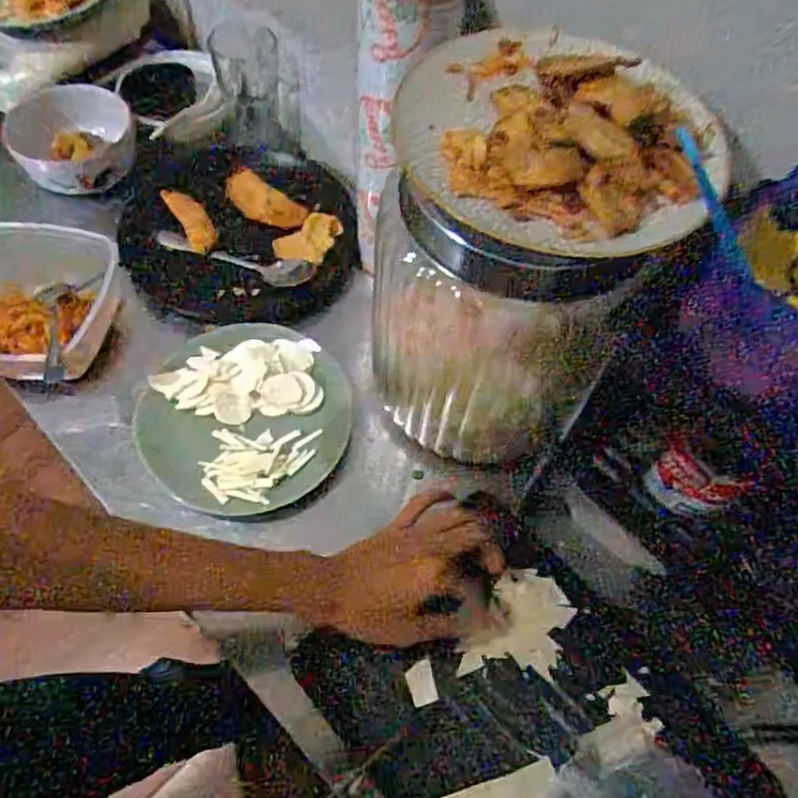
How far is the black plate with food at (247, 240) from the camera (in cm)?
73.4
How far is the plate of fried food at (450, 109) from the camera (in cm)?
39.6
